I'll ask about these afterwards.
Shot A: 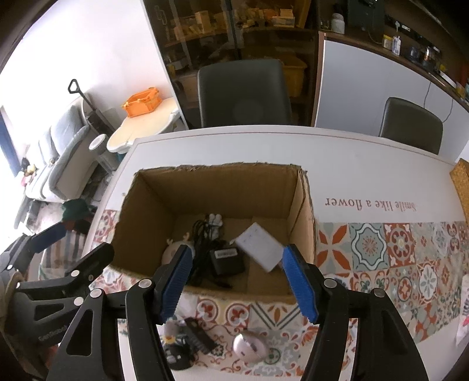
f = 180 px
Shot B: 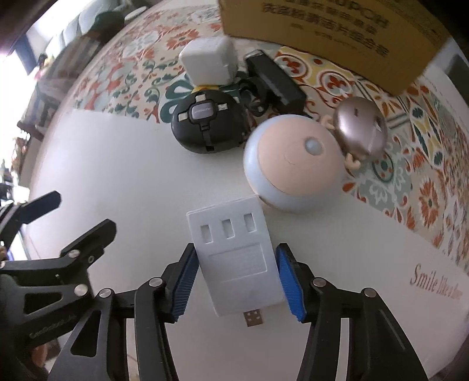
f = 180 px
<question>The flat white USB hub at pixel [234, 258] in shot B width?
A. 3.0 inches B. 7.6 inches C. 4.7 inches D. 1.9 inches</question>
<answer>D.</answer>
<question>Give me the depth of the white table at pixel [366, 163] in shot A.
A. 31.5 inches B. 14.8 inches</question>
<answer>B.</answer>
